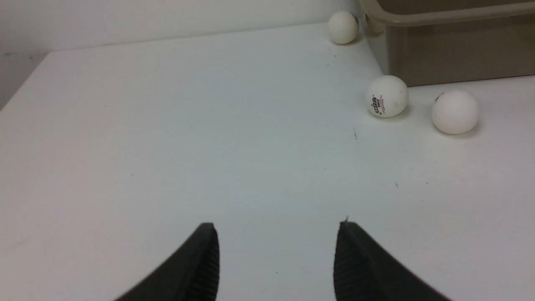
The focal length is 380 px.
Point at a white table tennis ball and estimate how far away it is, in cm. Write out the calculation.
Pixel: (387, 94)
Endpoints: (365, 96), (408, 96)
Size in pixels = 408 - 365 = 43 px
Actual size: about 3.8 cm
Distance = focal length * actual size / size in pixels = 380 * 3.8 / 43 = 33.6 cm
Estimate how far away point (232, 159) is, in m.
0.337
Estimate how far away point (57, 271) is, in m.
0.266
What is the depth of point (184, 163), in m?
0.338
